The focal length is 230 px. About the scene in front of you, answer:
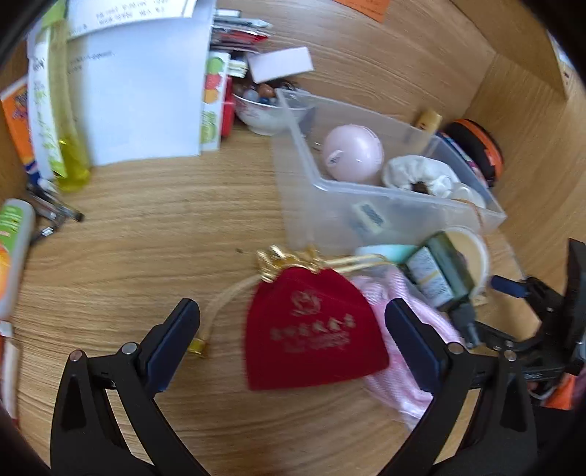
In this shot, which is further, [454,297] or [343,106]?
[343,106]

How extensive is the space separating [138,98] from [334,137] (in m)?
0.19

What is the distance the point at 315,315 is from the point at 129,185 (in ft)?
0.64

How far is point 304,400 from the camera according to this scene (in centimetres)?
10.4

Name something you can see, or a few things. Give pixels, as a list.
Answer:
- clear bin (366, 205)

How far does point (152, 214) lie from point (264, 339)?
129 mm

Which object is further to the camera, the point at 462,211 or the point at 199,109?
the point at 199,109

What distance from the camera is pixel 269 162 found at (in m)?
0.23

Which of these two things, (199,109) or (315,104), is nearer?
(199,109)

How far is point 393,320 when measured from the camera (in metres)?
0.10

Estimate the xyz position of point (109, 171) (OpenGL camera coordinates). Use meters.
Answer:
(-0.190, 0.068, -0.169)

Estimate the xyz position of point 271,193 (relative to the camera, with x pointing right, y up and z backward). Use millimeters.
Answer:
(-19, 39, -203)

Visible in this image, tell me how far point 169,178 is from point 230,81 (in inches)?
4.37

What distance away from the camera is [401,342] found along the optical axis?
0.276ft

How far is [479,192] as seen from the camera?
20.9 cm

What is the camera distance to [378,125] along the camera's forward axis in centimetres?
24.2

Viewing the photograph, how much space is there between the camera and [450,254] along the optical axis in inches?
5.39

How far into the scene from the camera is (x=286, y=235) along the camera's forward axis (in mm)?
176
